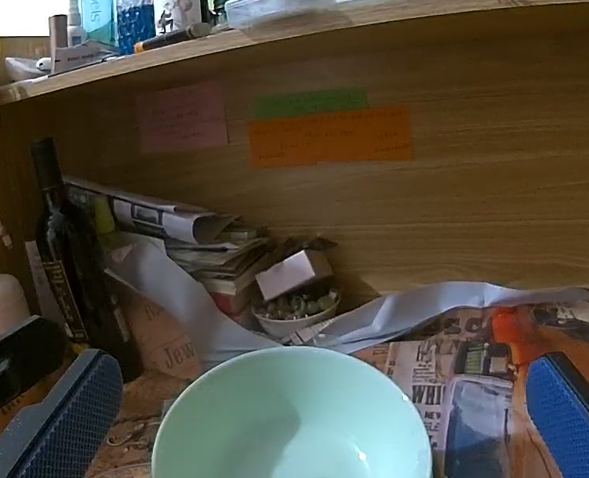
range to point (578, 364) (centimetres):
41.5
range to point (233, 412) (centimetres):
27.9
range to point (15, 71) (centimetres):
47.4
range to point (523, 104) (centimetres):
47.7
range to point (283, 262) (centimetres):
56.2
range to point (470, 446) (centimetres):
34.4
